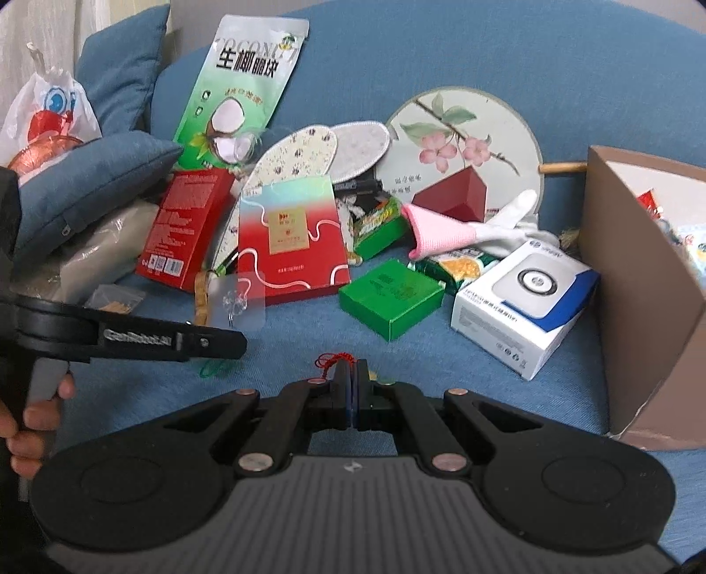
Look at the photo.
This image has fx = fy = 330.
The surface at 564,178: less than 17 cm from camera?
No

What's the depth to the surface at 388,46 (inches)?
12.8 in

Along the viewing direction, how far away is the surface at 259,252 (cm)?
29.4 cm

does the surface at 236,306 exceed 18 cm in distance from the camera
Yes

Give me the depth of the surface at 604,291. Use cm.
20.8 cm

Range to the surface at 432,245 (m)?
0.267 m

